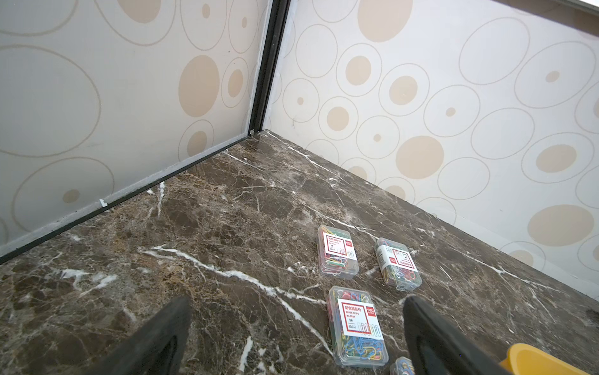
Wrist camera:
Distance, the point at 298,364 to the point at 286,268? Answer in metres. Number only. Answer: 0.098
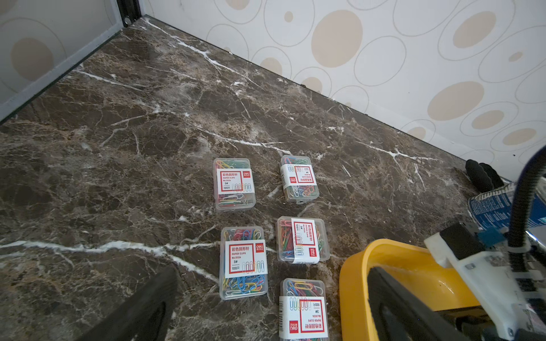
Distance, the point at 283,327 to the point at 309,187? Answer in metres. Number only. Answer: 0.168
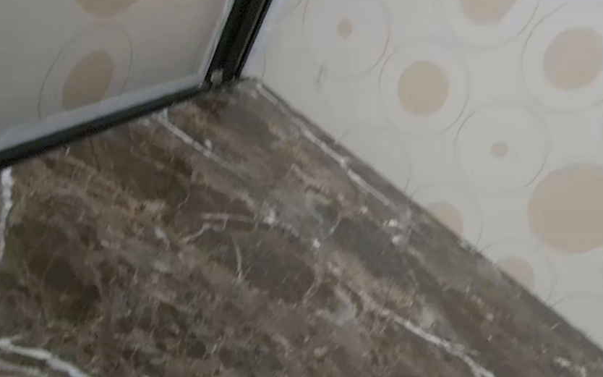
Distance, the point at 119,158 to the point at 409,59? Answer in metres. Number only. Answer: 0.351
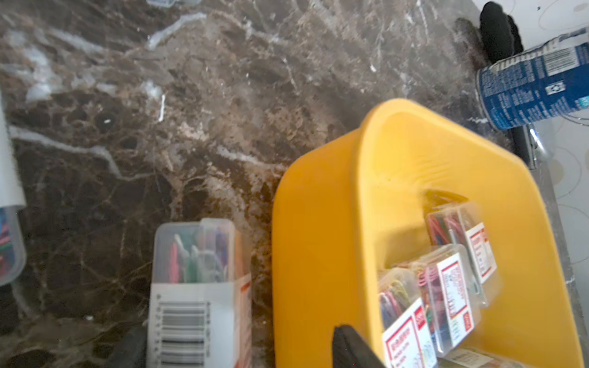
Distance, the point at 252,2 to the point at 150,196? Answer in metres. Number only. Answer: 0.131
